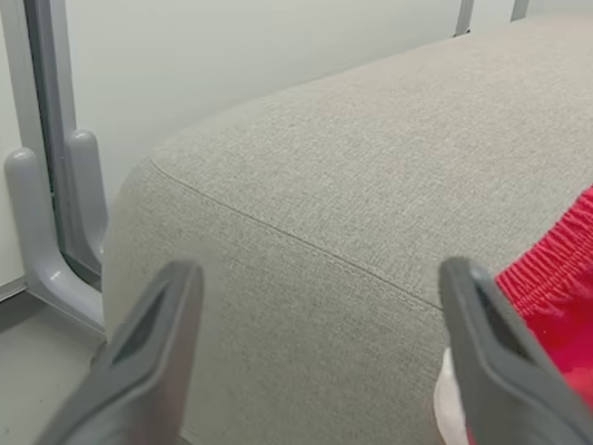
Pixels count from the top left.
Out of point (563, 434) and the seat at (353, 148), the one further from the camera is the seat at (353, 148).
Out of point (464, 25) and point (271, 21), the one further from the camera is point (464, 25).
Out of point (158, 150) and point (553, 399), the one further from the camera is point (158, 150).
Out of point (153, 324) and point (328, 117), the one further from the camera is point (328, 117).
